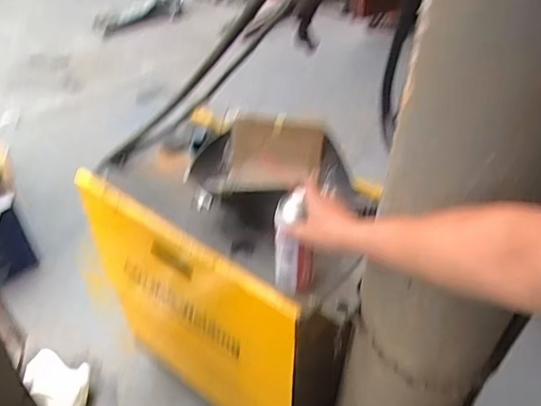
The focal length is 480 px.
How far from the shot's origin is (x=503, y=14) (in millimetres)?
416

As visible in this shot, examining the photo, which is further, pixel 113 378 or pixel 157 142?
pixel 113 378

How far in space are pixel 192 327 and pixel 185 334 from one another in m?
0.09

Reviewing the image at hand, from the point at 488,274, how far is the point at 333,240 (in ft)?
0.68

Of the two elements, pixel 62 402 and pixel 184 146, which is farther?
pixel 62 402

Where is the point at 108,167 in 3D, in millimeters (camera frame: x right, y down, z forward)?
(-363, -78, 1064)

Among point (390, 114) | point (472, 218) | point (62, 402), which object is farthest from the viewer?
point (62, 402)

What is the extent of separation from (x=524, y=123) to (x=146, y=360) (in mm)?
1243

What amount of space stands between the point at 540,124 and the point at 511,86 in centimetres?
4.6

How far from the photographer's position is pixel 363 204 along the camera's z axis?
3.168 ft

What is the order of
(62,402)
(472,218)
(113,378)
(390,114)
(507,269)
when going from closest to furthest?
(507,269) → (472,218) → (390,114) → (62,402) → (113,378)

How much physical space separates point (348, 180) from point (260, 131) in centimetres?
20.2

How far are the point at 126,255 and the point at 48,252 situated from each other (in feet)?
2.93

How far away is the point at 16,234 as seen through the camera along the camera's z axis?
1652 mm

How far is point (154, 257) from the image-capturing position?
930 mm

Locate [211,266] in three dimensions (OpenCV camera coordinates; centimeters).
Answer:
(-10.2, 10.9, 83.2)

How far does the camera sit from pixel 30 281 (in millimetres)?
1715

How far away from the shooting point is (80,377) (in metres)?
1.33

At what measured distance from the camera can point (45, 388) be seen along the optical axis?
50.93 inches

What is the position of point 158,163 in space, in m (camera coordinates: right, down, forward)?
(-0.260, -0.090, 1.106)

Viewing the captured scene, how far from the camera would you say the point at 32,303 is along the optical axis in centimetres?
171.7

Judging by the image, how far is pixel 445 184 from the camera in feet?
1.75

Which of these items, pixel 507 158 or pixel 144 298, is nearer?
pixel 507 158
